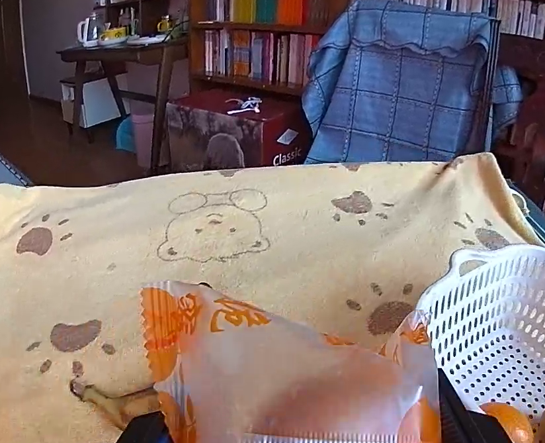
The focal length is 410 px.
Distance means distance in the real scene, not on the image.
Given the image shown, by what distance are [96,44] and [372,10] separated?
1635 mm

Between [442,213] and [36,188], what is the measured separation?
457 mm

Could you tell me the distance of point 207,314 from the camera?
0.100 meters

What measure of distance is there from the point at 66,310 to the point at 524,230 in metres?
0.460

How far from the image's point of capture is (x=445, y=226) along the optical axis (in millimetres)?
381

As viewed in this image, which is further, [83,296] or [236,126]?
[236,126]

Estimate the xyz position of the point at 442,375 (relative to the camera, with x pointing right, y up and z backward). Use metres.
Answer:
(0.047, -0.042, -0.099)

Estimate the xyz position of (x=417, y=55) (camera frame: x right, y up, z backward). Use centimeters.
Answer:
(39.6, 48.0, -103.7)

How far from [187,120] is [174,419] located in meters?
1.585

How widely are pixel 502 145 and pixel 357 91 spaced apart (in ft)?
1.511

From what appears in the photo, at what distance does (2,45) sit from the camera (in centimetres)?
402.6

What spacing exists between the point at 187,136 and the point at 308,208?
4.259ft

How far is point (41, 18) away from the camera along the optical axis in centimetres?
364.3

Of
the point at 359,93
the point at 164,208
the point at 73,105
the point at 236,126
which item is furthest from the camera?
the point at 73,105

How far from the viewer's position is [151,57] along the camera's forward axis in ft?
5.905

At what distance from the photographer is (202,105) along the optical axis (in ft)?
5.064

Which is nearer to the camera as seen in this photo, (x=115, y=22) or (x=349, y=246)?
(x=349, y=246)

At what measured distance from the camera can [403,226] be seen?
387 mm

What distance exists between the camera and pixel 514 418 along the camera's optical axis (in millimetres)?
174

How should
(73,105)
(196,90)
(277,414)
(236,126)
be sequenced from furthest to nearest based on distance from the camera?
1. (73,105)
2. (196,90)
3. (236,126)
4. (277,414)

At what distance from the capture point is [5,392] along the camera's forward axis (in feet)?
0.724

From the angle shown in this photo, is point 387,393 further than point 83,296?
No

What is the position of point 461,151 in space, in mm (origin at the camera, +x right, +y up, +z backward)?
(518, 205, -1039)
